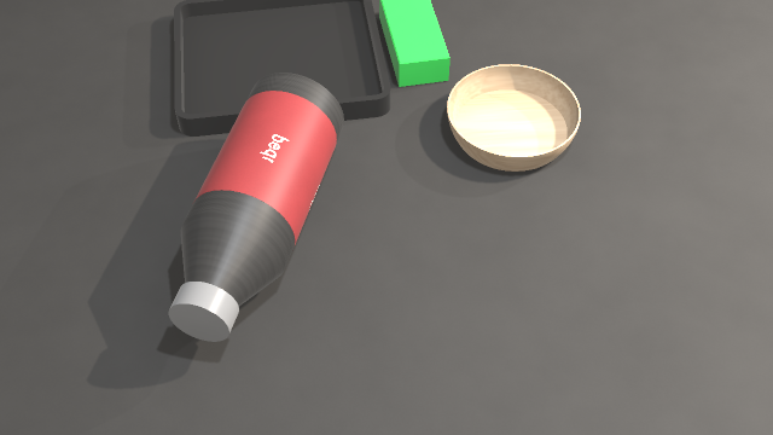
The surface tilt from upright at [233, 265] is 49 degrees.
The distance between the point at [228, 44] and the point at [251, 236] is 20.1 centimetres.
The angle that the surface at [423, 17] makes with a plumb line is 90 degrees.
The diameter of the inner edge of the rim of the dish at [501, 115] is 7.5 centimetres.
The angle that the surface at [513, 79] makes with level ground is 72 degrees.
